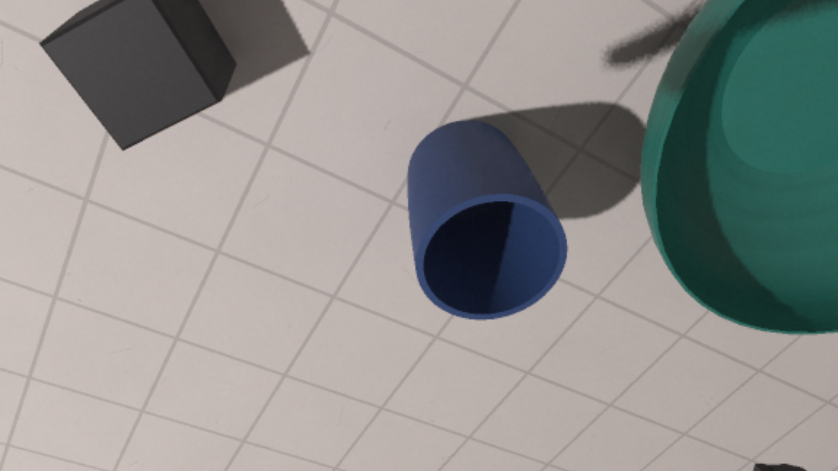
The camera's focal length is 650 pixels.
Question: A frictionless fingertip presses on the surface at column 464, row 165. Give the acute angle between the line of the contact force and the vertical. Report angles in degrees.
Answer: 89 deg.

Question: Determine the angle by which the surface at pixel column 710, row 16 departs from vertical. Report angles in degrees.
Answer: 8 deg.

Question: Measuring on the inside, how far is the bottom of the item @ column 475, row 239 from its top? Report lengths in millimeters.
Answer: 63 mm.

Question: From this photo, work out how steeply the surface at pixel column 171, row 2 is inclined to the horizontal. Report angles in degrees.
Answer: 90 deg.

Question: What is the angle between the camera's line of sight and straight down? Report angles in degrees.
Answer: 33 deg.

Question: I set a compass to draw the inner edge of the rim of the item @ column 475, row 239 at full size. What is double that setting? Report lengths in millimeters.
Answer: 46 mm.

